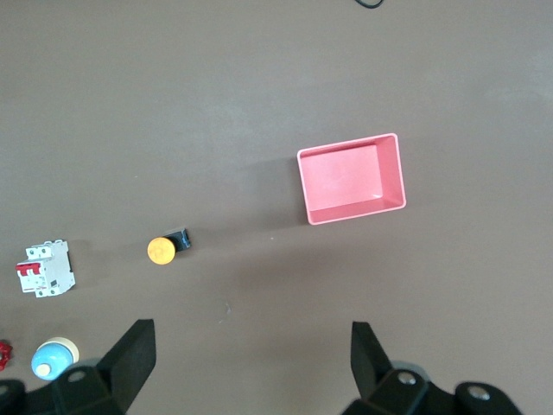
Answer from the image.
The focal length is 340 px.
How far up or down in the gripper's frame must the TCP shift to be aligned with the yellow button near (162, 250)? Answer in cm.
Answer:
3.0 cm down
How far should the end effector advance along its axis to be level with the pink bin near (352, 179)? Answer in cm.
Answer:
38.9 cm
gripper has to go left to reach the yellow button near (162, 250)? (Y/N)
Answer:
Y
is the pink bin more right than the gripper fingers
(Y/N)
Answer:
Y
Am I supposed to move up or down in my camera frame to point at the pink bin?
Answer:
up
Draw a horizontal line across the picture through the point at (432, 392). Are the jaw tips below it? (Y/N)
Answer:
N
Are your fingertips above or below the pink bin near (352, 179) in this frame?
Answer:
below
